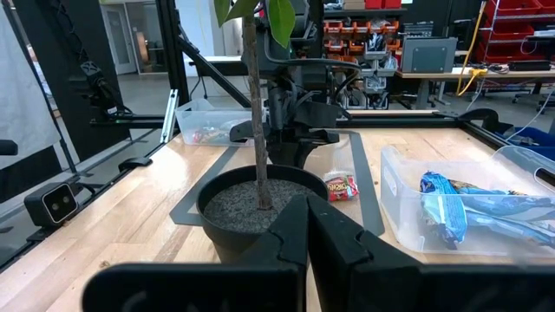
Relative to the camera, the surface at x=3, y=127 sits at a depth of 1.79 m.
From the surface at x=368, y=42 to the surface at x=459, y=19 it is 2.26 m.
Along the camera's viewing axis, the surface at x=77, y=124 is 2.39 m out.
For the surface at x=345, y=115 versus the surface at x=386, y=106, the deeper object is the surface at x=386, y=106.
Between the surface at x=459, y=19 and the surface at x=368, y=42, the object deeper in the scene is the surface at x=459, y=19.
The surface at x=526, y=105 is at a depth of 3.53 m.
